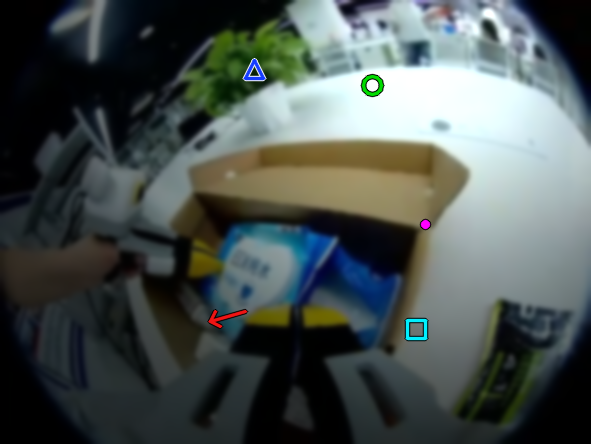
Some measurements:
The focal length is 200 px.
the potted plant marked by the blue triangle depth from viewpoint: 0.374 m
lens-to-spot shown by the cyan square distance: 0.121 m
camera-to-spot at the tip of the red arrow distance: 0.188 m
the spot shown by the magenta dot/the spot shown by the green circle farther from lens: the spot shown by the green circle
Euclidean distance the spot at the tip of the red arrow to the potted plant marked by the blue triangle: 0.525 m
